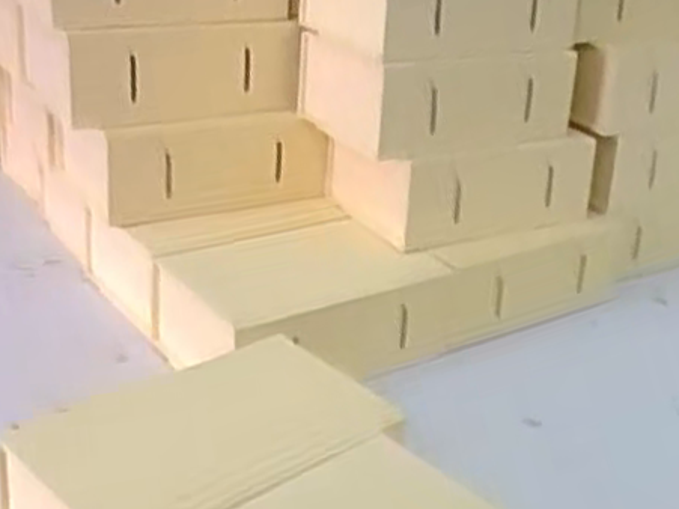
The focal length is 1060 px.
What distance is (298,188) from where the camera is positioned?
0.746 m

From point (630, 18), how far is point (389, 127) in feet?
0.698

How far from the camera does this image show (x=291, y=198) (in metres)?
0.749

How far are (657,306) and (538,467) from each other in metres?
0.206

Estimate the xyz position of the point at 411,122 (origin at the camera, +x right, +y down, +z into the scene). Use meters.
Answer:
(0.046, -0.084, 0.668)

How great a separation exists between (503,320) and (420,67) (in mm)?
180

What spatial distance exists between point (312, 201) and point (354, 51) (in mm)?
116

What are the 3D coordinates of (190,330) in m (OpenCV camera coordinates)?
(-0.092, 0.047, 0.667)

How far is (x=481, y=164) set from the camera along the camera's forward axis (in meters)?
0.698

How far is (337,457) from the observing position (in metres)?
0.485

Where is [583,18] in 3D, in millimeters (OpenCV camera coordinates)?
(170, -164, 724)

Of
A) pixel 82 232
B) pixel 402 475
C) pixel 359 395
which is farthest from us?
pixel 82 232

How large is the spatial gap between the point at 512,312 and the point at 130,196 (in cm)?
26.4

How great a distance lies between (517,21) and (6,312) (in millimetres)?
384

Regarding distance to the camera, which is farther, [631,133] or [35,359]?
[631,133]

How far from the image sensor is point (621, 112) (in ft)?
2.500

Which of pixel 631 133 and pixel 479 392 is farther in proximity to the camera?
pixel 631 133

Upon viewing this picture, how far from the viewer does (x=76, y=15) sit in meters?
0.655

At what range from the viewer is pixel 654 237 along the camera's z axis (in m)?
0.807

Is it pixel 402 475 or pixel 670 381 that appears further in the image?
pixel 670 381

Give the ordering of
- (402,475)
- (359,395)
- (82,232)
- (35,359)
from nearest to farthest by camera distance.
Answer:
1. (402,475)
2. (359,395)
3. (35,359)
4. (82,232)

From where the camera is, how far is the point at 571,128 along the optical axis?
0.743m

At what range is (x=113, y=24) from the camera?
666 millimetres
